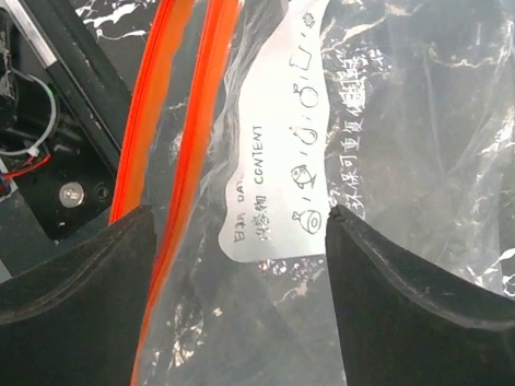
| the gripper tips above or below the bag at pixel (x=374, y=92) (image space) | below |
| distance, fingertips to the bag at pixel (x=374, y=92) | 23.5 centimeters |
